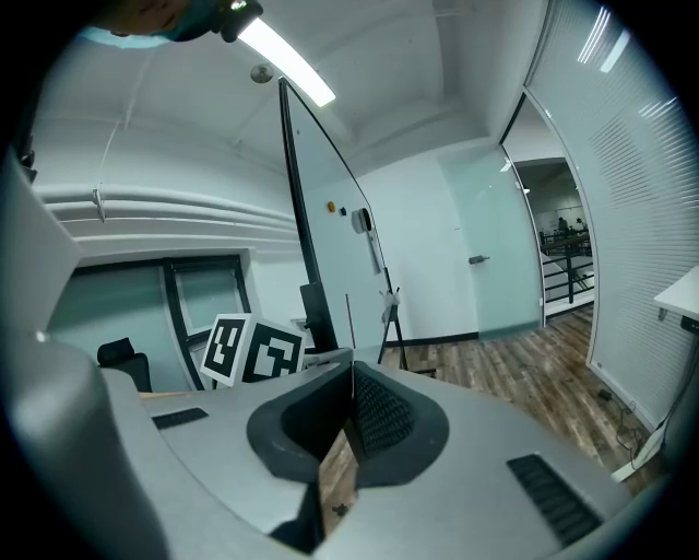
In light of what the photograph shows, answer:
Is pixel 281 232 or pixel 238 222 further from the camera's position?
pixel 281 232

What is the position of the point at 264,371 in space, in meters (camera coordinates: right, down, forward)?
(-0.080, 0.084, 0.131)

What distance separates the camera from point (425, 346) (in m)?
2.08

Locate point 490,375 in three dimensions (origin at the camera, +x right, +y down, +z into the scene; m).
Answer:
(1.290, 0.877, 1.130)

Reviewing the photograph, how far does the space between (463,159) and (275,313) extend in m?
3.15

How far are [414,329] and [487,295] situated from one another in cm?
103.8

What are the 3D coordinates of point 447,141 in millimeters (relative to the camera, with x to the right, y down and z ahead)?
(1285, -1876, 1636)

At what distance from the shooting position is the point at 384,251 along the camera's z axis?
2.19 m

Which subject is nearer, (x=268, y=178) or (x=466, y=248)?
(x=466, y=248)

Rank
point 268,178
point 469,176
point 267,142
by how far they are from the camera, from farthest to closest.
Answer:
point 268,178 > point 267,142 > point 469,176

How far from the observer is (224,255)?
1.82 meters

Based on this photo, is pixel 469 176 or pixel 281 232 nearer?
pixel 469 176

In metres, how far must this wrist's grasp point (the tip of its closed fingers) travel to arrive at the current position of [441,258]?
2.10

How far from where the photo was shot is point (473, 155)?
146.3 cm

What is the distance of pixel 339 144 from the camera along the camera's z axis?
2313 millimetres

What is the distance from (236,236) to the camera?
1.77 m

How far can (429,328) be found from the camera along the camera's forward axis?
80.37 inches

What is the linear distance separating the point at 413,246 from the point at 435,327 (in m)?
1.10

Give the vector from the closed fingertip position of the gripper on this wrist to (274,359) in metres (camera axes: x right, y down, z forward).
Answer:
(-0.068, 0.023, 0.036)

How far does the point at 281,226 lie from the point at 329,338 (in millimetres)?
2217

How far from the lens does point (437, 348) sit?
6.319 feet

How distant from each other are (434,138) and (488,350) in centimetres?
281.3

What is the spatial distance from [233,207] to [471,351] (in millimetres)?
2982

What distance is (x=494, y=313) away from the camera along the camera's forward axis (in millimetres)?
1630

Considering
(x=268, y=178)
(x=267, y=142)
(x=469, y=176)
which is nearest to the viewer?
(x=469, y=176)

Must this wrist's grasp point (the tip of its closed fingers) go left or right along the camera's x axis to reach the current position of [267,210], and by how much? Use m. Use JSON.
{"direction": "left", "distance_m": 0.936}

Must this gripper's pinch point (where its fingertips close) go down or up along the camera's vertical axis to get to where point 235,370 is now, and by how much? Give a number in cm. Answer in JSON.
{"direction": "down", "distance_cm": 2.1}
